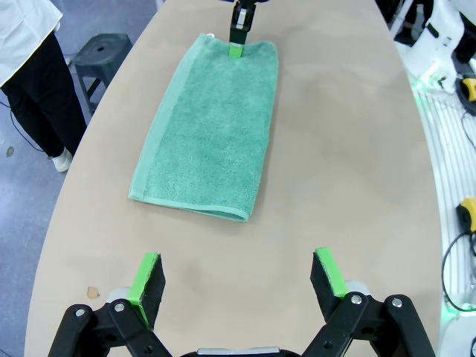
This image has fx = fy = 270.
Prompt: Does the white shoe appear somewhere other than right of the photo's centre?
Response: Yes.

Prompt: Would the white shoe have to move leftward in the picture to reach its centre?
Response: No.

